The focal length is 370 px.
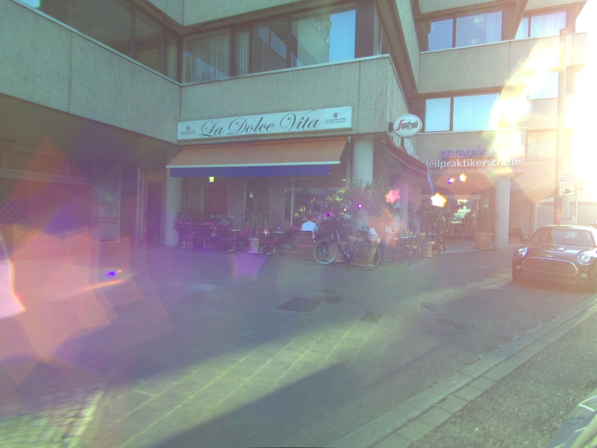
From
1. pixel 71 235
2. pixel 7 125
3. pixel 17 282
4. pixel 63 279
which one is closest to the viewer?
pixel 17 282

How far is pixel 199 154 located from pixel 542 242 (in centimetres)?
1014

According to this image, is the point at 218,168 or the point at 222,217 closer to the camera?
the point at 218,168

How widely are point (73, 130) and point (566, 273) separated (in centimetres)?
1313

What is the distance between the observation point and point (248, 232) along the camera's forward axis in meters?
12.6

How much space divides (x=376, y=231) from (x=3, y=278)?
25.3 feet

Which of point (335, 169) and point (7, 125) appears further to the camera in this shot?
point (335, 169)

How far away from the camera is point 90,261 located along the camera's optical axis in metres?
8.76

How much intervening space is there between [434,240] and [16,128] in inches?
519

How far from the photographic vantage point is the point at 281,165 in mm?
10472

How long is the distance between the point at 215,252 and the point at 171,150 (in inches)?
175

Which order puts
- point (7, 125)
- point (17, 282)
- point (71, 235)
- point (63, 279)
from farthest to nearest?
point (71, 235) > point (7, 125) > point (63, 279) > point (17, 282)

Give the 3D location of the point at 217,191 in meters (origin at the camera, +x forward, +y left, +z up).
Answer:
(19.24, 4.23, 1.62)

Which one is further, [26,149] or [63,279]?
[26,149]

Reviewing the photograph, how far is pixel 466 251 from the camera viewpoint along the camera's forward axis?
48.4 feet

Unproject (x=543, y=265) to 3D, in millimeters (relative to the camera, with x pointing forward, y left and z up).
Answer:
(8765, -5704, -925)

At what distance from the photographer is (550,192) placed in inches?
1183

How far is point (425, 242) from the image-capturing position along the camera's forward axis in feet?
41.6

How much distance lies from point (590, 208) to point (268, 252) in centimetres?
3763

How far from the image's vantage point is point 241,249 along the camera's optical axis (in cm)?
1235

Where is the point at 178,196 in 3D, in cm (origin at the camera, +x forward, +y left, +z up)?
(1337, 436, 95)

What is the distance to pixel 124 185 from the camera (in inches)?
554

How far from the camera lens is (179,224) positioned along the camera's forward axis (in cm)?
1195
